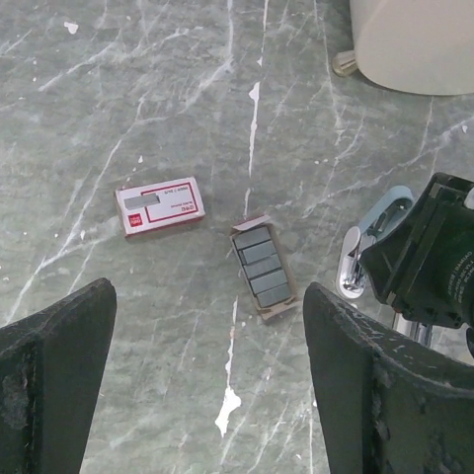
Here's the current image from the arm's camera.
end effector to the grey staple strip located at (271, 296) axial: 12 cm.
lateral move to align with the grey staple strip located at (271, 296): 5 cm to the right.
